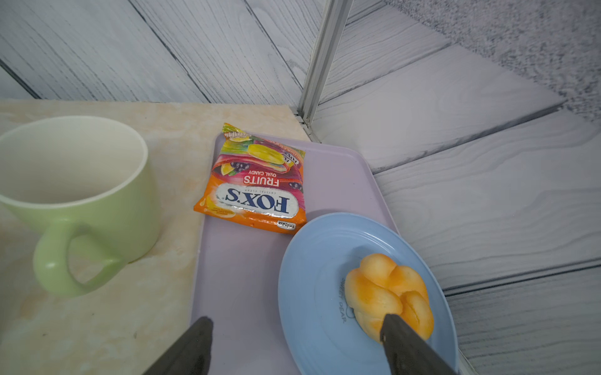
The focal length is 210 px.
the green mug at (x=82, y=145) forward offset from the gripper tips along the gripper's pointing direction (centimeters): 10.2
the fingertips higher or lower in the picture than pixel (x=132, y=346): higher
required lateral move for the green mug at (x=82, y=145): left
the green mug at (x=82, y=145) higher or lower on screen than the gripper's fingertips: higher
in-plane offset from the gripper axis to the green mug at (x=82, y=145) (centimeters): left by 17.0; up by 5.0
